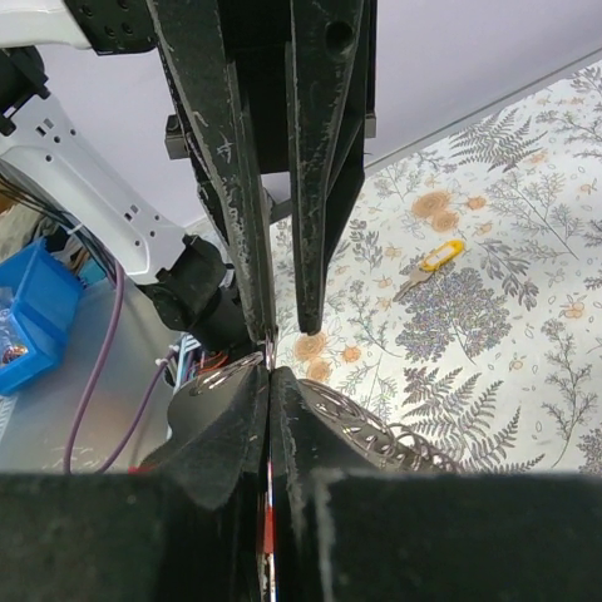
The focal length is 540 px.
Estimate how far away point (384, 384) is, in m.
0.508
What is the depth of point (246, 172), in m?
0.151
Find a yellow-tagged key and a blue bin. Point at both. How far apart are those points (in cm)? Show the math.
Yellow-tagged key: at (447, 251), depth ≈ 56.9 cm
Blue bin: at (48, 289), depth ≈ 89.9 cm
Gap across the image ≈ 55.7 cm
Depth gap = 89.9 - 56.9 = 33.0 cm
Straight-line distance = √(gap across the image² + depth gap²) = √(55.7² + 33.0²) = 64.7 cm
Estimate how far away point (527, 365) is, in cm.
44.4
